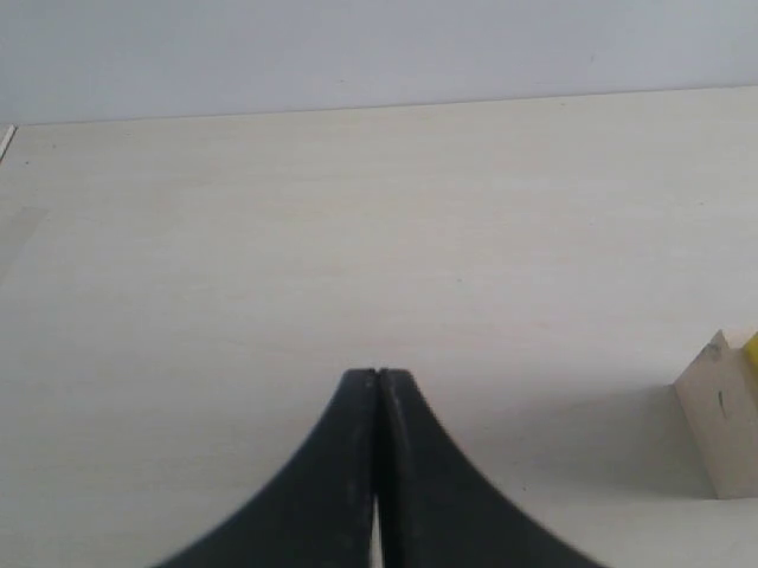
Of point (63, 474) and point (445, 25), point (63, 474) is lower.
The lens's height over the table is 15.8in.
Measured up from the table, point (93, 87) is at 1.8in.
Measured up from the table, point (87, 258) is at 0.0in.
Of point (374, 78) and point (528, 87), point (528, 87) is lower.
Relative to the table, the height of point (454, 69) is 1.7in.
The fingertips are 11.3in off the table.
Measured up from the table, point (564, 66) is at 1.5in.
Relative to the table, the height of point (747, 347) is 3.4in.
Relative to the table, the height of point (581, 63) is 1.6in.
